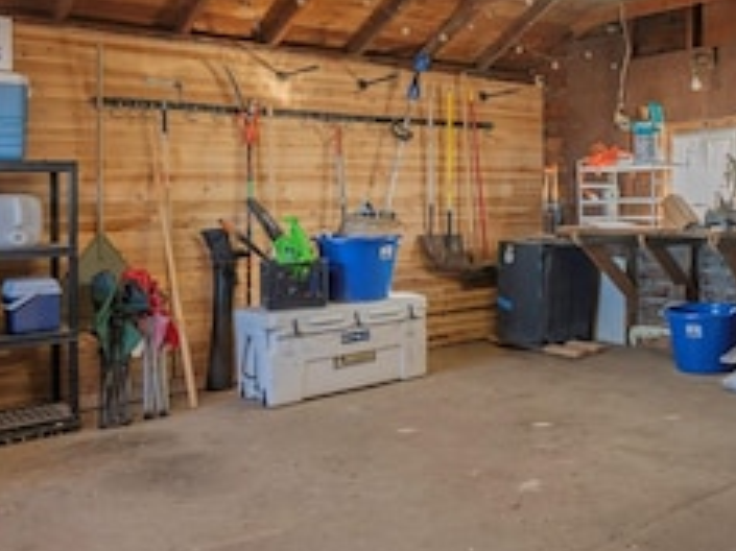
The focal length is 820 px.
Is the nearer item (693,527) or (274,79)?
(693,527)

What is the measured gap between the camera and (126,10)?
6052 mm

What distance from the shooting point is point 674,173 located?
6231 millimetres

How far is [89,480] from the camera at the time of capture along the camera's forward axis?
14.7 feet

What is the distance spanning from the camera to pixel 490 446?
4393 millimetres

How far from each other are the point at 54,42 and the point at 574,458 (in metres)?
4.21

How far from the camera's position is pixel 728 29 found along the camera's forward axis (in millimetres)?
5750

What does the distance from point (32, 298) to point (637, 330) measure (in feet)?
13.9

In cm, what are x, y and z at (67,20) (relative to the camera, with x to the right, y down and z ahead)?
(-183, -168, 591)

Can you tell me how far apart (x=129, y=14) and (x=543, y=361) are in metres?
3.84

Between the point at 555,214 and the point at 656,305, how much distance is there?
1295 millimetres

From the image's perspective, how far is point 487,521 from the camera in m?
3.42

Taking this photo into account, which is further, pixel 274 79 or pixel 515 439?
pixel 274 79

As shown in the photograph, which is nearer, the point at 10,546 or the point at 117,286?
the point at 10,546

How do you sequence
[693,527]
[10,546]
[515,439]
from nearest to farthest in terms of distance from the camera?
[693,527] < [10,546] < [515,439]

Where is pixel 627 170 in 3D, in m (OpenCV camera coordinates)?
(2.02, -0.80, 6.07)

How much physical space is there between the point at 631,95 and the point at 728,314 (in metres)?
2.20

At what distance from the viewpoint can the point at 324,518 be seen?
145 inches

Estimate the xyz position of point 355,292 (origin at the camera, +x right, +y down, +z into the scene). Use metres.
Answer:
(-0.02, 0.10, 6.05)

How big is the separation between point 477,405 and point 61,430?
233 centimetres

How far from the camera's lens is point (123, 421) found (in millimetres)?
5507

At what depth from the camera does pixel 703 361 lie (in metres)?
5.55

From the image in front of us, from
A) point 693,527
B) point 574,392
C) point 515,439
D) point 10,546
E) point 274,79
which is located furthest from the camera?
point 274,79
